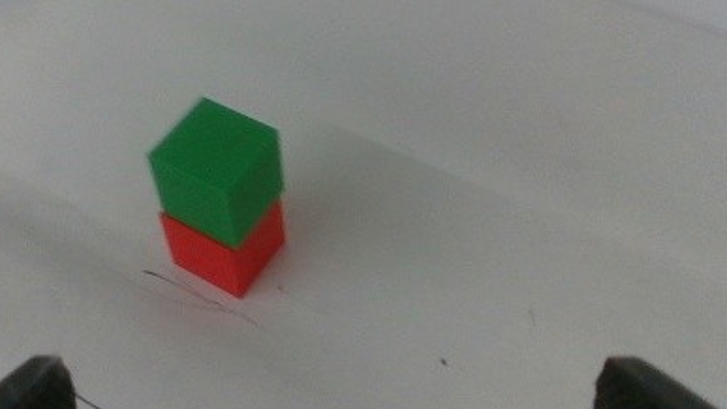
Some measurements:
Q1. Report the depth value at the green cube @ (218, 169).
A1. 40.0 centimetres

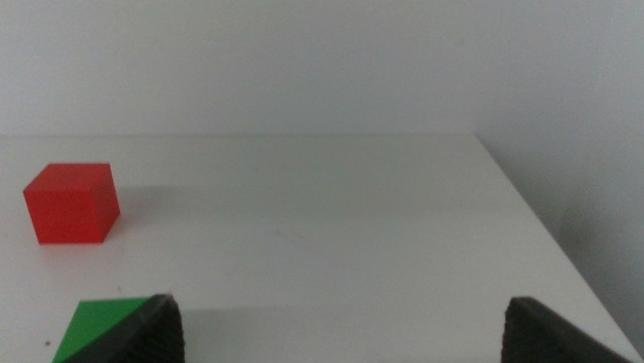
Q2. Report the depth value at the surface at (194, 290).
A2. 39.0 centimetres

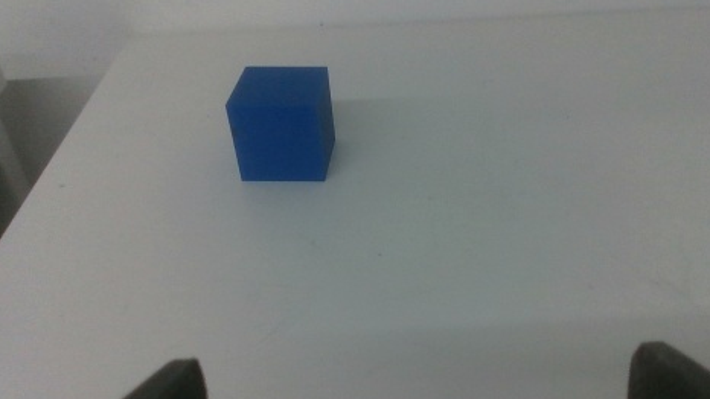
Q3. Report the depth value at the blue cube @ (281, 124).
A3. 37.6 centimetres

